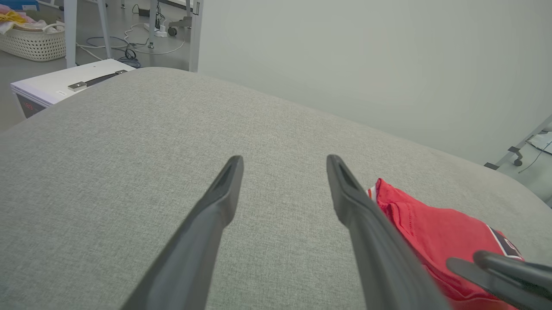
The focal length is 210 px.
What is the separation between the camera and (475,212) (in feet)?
1.098

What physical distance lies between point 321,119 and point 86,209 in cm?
38.6

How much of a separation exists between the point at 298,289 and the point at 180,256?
164 mm

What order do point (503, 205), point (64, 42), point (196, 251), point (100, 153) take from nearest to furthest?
point (196, 251)
point (100, 153)
point (503, 205)
point (64, 42)

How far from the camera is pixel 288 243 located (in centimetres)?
21.1

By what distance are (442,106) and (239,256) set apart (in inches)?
31.71

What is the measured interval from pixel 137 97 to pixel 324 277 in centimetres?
35.9

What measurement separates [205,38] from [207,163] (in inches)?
22.03

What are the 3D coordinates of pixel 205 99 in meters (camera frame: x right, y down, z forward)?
(-0.124, -0.086, 0.373)

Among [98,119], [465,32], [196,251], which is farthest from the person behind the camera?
[465,32]

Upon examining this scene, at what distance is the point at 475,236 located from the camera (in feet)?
0.783

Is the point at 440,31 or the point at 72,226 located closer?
the point at 72,226

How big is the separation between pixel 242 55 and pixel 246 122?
16.56 inches

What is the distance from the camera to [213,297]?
165mm

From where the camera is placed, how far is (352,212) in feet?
0.246

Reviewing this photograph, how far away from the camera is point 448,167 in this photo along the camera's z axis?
44.6cm

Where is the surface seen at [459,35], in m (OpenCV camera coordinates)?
(0.516, -0.314, 0.564)

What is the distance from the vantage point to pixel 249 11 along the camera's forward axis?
600 millimetres

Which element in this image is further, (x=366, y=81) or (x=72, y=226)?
(x=366, y=81)

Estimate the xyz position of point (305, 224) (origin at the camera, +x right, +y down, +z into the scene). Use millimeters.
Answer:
(34, 84, 231)

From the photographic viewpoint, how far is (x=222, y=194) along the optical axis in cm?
8.2

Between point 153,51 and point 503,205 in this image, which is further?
point 153,51

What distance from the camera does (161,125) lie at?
0.289 m
